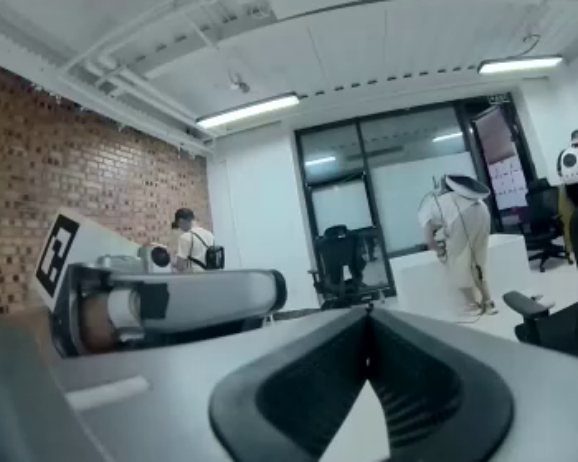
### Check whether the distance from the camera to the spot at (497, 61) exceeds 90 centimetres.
Yep

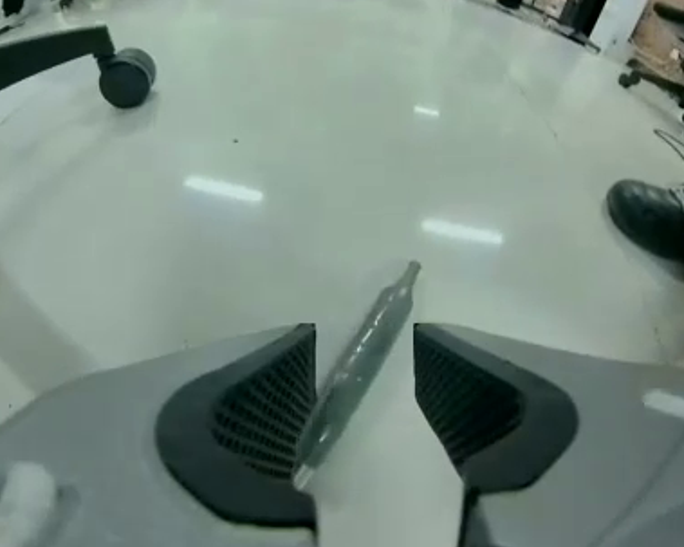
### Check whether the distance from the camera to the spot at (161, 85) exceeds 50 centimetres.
Nope

